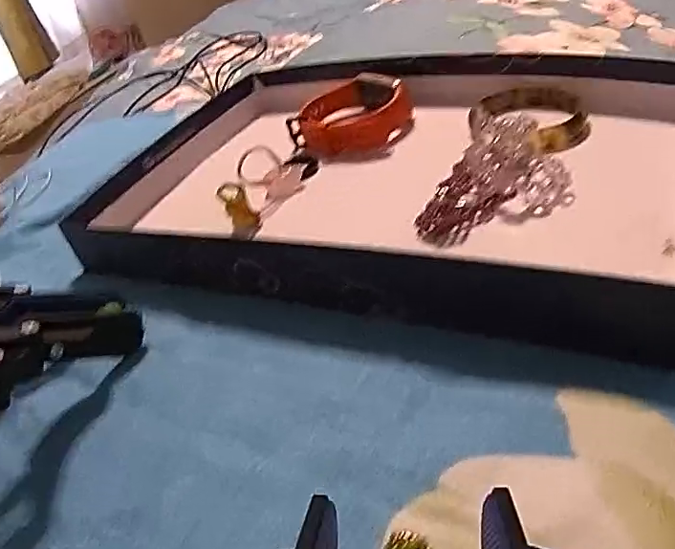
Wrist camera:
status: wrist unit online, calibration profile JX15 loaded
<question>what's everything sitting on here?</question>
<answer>a blue floral bedsheet or cloth</answer>
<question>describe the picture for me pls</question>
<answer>A gripper's two tips point over a blue floral cloth toward a shallow dark-edged tray holding an orange band, a patterned bangle, beaded pieces and some small trinkets, with a dark object off to the left.</answer>
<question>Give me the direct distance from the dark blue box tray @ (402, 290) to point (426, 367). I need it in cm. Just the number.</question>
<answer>2.6</answer>
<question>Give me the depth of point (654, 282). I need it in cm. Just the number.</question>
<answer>13.6</answer>
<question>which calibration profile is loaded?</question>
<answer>Calibration profile JX15 is loaded.</answer>
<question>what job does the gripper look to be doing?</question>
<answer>It seems to be sorting or picking up jewelry and small accessories around a shallow tray.</answer>
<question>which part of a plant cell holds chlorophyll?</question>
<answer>the chloroplast</answer>
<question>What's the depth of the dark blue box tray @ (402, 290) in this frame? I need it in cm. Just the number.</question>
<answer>18.8</answer>
